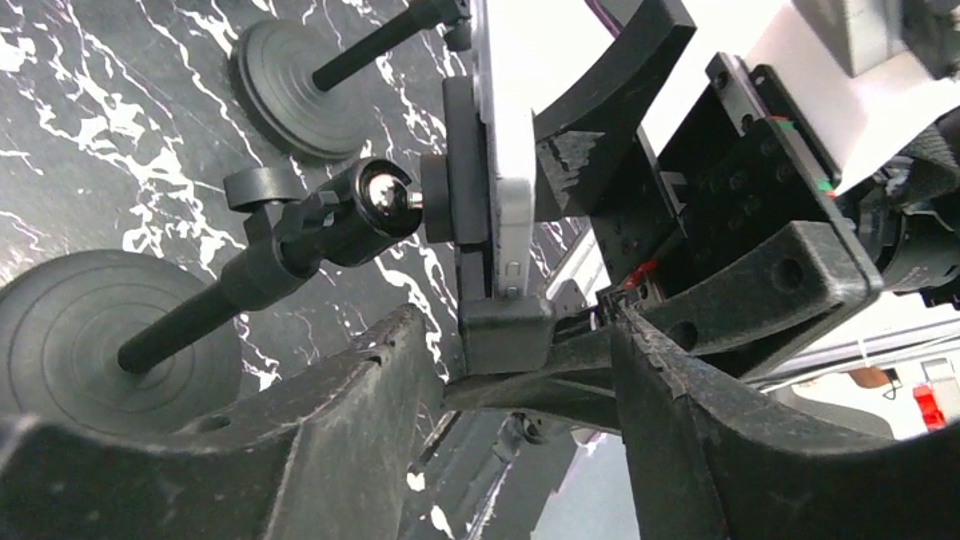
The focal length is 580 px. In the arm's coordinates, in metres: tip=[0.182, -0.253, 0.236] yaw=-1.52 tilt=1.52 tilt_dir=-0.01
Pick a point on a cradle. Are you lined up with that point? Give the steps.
Cradle: pixel (504, 322)
Spot straight below the gripper: (515, 318)
Error right in the picture: about -0.006 m
Error up in the picture: about -0.005 m
Picture right, in the arm's axes = (cos(yaw), sin(yaw)) = (cos(-1.52), sin(-1.52)) = (0.051, -0.999)
Picture up, in the arm's axes = (-sin(yaw), cos(yaw)) = (0.999, 0.051)
Move = error right * picture right + error up * picture up = -0.006 * (0.051, -0.999) + (-0.005) * (0.999, 0.051) = (-0.005, 0.006) m
Target = tip + move = (0.182, -0.253) + (-0.005, 0.006) = (0.177, -0.247) m
Length of the move = sqrt((-0.005)^2 + 0.006^2) = 0.008 m
Lined up (within 0.02 m)? 0.008 < 0.02, so yes
